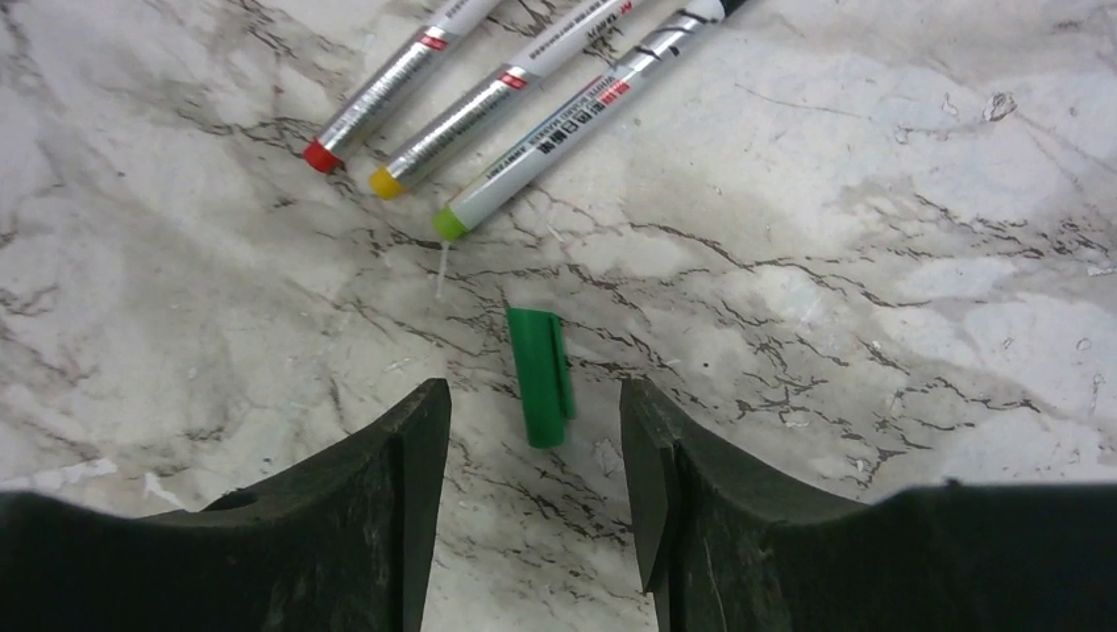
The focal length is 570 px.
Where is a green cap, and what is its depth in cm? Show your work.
Position in the image: (532, 325)
Opposite edges: (532, 310), (555, 445)
Apparent span = √((555 - 532)² + (445 - 310)²) = 137 px
True span ≈ 4.1 cm
Distance = focal length × true span / apparent span = 570 × 4.1 / 137 = 17.1 cm
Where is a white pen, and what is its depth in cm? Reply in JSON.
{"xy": [610, 91], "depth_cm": 15.6}
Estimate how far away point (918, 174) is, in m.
0.16
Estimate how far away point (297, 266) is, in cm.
18.4
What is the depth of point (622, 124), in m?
0.17
